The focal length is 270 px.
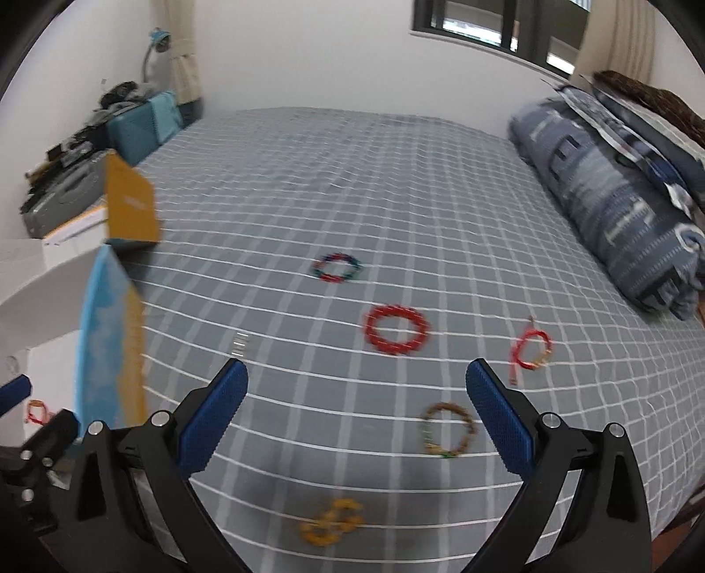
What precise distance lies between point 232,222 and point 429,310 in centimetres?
38.7

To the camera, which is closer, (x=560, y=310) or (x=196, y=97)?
(x=560, y=310)

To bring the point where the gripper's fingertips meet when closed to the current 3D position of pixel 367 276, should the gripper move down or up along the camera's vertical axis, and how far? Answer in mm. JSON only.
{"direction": "up", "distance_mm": 52}

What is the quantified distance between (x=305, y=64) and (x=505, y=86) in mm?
822

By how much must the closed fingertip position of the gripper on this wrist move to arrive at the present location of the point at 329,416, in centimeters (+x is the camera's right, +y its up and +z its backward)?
(-3.1, -8.9, -11.1)

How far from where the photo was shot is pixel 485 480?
19.6 centimetres

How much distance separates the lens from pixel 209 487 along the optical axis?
6.76 inches

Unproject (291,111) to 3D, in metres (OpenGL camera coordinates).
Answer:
(-0.286, 0.725, -0.927)

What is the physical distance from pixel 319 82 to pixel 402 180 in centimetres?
68.2

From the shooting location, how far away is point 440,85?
82.6cm

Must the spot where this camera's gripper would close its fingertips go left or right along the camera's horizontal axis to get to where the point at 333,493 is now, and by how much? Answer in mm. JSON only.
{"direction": "left", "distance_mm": 25}

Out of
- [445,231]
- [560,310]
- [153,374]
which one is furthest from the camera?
[445,231]

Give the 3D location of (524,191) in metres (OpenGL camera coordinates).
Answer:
(0.503, 0.292, -0.687)

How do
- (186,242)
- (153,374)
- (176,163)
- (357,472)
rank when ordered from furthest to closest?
1. (176,163)
2. (186,242)
3. (153,374)
4. (357,472)

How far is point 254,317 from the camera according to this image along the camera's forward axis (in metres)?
0.317

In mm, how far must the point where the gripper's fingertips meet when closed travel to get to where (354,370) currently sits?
159

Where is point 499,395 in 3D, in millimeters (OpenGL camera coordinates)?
(49, -38, -81)

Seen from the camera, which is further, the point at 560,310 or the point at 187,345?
the point at 560,310

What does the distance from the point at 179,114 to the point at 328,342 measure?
51.04 inches

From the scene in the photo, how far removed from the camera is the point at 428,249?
44.7 cm

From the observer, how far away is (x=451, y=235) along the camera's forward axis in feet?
1.604

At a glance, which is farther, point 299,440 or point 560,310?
point 560,310

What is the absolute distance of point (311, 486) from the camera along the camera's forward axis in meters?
0.191

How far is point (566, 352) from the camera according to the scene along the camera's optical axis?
297 millimetres

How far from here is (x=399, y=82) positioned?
0.845m

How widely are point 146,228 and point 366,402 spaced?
17.44 inches

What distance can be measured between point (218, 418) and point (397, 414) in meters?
0.205
